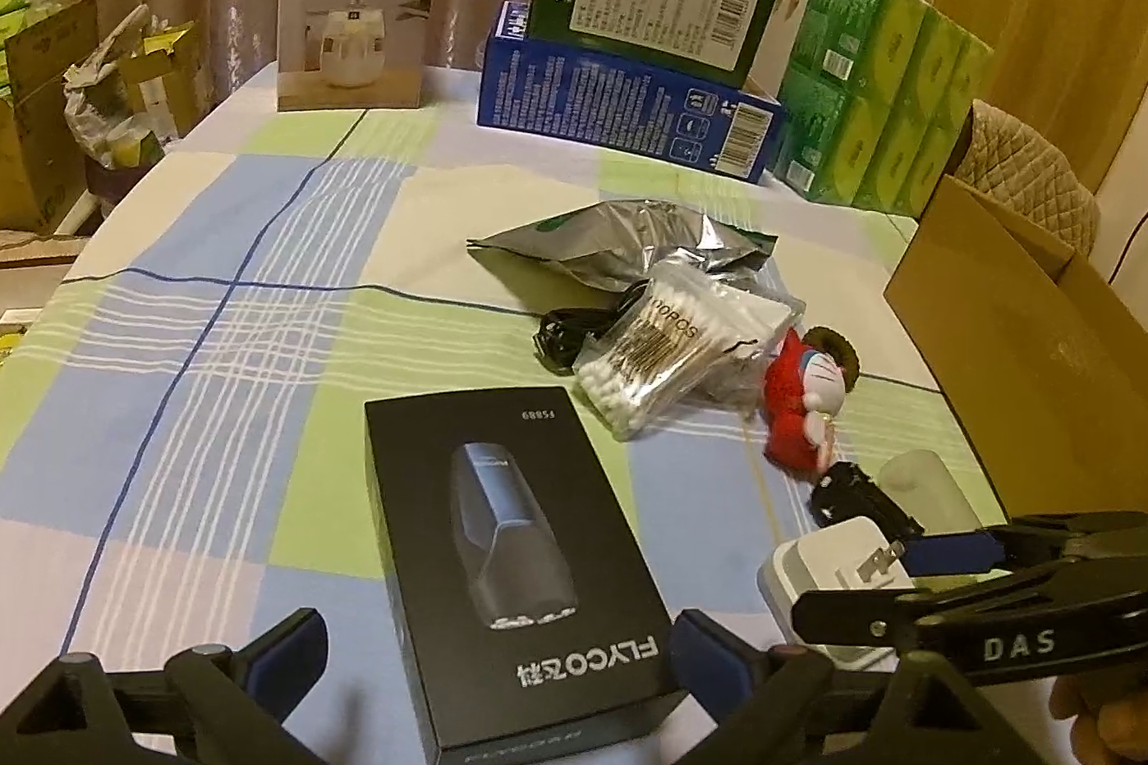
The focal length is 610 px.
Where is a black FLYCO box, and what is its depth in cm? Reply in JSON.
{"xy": [528, 610], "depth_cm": 17.5}
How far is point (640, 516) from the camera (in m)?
0.259
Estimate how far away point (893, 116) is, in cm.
46.1
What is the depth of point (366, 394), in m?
0.278
